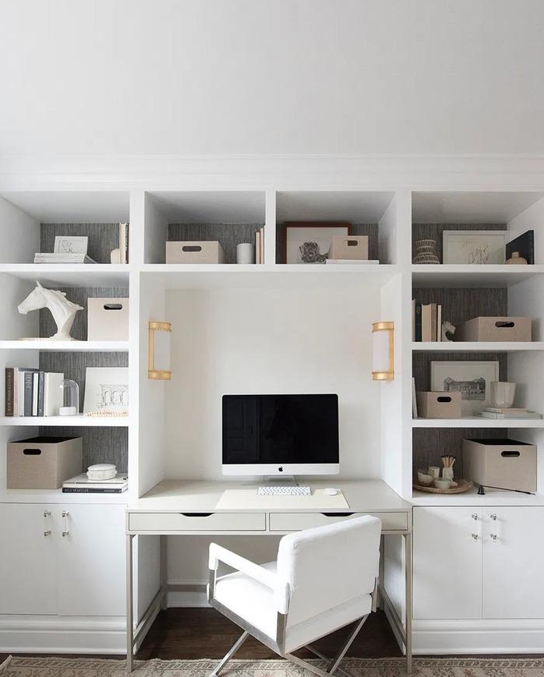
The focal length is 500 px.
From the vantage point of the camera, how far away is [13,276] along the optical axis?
113 inches

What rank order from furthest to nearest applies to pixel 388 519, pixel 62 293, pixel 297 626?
pixel 62 293 → pixel 388 519 → pixel 297 626

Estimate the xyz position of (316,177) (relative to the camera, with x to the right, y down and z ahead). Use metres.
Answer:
(0.24, -0.85, 2.66)

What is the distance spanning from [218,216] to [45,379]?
138 cm

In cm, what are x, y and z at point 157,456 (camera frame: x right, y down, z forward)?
(-68, 71, 300)

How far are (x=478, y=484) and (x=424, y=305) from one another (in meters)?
1.06

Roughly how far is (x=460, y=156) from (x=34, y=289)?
8.09 ft

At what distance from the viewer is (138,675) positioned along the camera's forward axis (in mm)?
2394

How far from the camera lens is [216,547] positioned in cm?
229

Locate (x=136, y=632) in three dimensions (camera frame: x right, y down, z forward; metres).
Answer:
(-0.69, 1.50, 2.54)

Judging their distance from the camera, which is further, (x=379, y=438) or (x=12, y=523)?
(x=379, y=438)

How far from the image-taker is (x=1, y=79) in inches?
74.7

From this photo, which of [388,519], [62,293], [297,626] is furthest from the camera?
[62,293]

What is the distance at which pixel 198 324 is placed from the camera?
10.5ft

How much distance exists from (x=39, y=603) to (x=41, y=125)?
2.40 metres

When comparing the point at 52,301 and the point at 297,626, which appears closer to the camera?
the point at 297,626

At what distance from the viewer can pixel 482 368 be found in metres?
3.06

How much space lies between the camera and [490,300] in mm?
3156

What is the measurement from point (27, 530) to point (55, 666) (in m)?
0.67

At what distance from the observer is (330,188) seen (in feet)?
8.73

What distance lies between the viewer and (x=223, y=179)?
2667mm

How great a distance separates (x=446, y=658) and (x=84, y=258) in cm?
286

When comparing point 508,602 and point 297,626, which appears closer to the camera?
point 297,626
